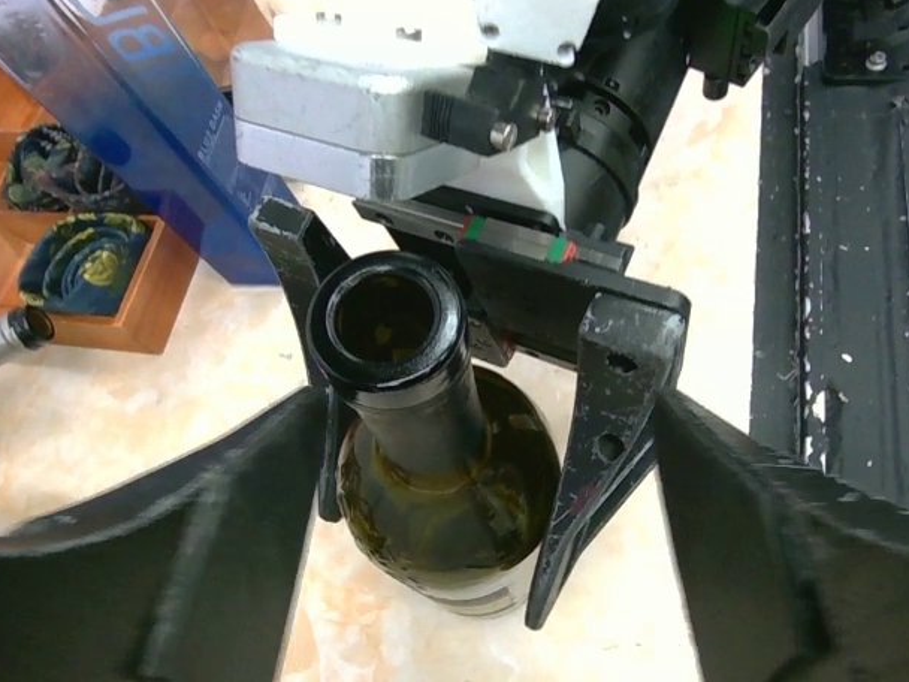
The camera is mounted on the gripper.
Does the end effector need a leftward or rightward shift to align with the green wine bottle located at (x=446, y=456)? Left
